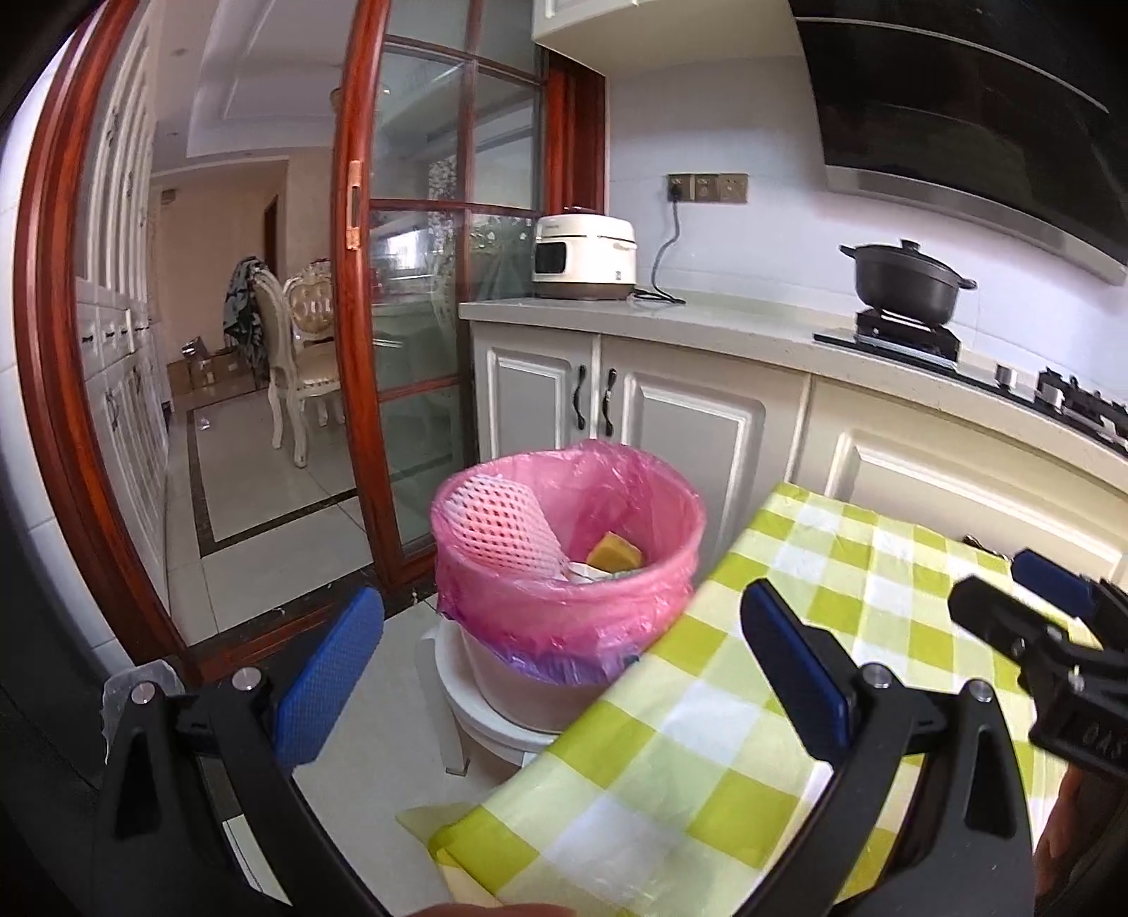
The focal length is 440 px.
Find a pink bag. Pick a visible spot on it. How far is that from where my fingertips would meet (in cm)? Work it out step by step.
Where the fingertips would meet: at (561, 577), depth ≈ 13.1 cm
Pink bag: at (558, 632), depth ≈ 29.2 cm
Forward = object depth − fingertip depth = 29.2 − 13.1 = 16.1 cm
Right of the fingertips ≈ -0.3 cm
Down from the fingertips ≈ 8.4 cm
Total distance = √(forward² + right² + down²) = √(16.1² + (-0.3)² + 8.4²) = 18.2 cm
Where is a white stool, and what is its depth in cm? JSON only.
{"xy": [452, 695], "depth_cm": 42.4}
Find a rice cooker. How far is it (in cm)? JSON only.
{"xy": [585, 252], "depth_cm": 96.0}
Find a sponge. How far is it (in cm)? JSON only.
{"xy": [612, 555], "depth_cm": 46.3}
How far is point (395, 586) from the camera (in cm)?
121.4
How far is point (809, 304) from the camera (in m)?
0.95
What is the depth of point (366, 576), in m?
1.27
